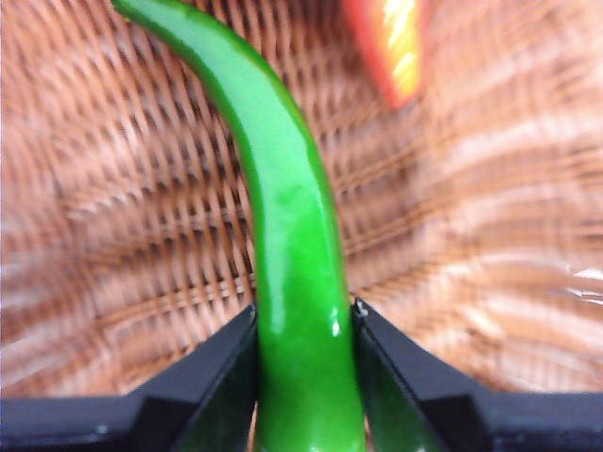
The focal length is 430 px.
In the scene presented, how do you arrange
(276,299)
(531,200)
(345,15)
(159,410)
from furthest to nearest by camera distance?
(345,15)
(531,200)
(276,299)
(159,410)

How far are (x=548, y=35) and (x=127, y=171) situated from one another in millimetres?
143

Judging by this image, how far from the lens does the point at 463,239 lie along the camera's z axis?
6.39 inches

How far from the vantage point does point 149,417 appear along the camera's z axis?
0.192ft

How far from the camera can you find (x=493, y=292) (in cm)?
16.2

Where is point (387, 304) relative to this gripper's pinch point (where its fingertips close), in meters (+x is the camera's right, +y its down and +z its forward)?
(0.031, 0.004, 0.034)

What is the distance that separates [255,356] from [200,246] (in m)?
0.062

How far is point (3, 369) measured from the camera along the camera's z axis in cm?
12.8

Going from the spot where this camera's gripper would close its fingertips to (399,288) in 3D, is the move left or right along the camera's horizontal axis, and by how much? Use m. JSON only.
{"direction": "right", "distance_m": 0.035}

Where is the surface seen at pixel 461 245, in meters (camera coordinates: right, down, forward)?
(0.058, 0.007, 0.164)

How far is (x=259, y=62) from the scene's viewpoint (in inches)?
4.82

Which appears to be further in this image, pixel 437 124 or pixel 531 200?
pixel 437 124

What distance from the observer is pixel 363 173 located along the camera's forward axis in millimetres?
165

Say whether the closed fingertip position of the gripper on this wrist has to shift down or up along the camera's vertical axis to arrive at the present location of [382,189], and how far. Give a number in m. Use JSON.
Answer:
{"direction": "up", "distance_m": 0.041}

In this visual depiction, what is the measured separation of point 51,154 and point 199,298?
7.2 centimetres

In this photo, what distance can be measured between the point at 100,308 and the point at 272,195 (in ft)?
0.291

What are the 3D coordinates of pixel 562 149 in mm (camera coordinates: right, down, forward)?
(75, -23, 128)

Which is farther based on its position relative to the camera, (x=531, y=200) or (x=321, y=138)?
(x=321, y=138)

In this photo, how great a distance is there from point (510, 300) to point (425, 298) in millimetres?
30

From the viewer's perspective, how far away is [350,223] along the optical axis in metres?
0.165

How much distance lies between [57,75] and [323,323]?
12.9 cm

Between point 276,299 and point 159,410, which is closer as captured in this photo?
point 159,410

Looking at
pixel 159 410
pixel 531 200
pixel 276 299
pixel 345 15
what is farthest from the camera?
pixel 345 15

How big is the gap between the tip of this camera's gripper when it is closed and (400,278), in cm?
5.1

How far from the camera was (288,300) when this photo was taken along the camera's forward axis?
0.347 ft

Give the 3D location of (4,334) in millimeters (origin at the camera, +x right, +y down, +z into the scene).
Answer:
(-93, 33, 130)

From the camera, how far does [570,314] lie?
14.0cm
